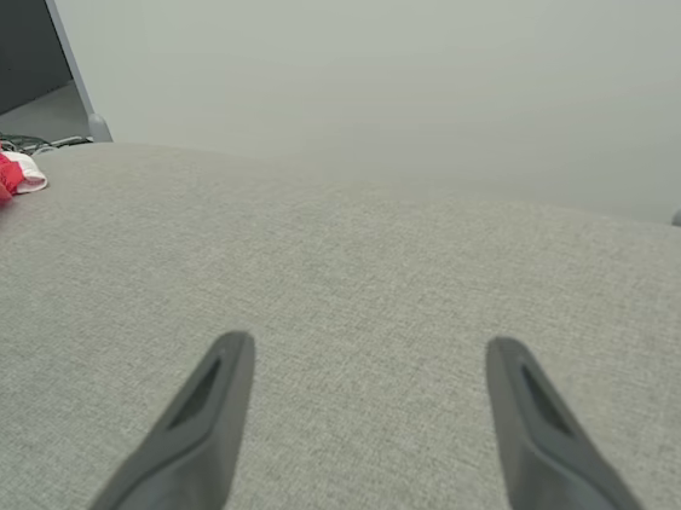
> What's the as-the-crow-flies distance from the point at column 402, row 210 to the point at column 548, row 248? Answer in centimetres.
Approx. 10.3 cm
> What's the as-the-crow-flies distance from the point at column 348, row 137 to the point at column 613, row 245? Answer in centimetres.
Approx. 51.0 cm
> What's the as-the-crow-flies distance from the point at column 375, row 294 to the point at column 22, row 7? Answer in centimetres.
Approx. 233.7 cm
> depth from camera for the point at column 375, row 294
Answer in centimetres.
Approx. 29.5 cm
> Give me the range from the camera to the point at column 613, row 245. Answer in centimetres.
Approx. 32.6 cm
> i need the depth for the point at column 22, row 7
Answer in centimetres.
Approx. 216.5 cm
